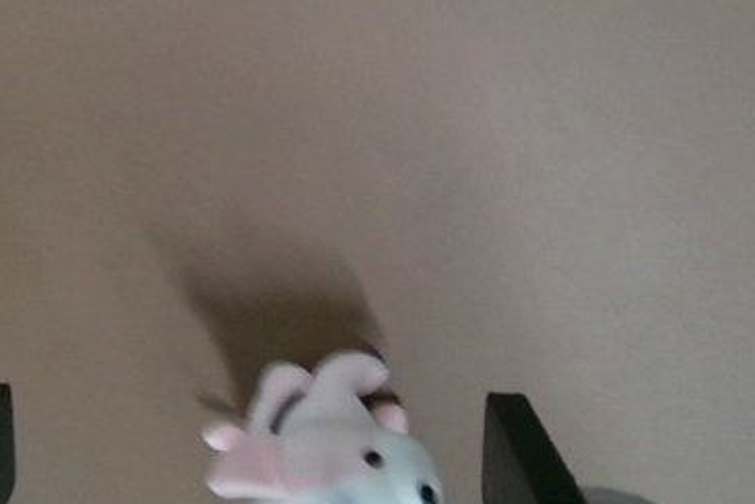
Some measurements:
[request] How far am I from the toy at (x=337, y=480), measured at the fingertips?
[reply] 13.7 in
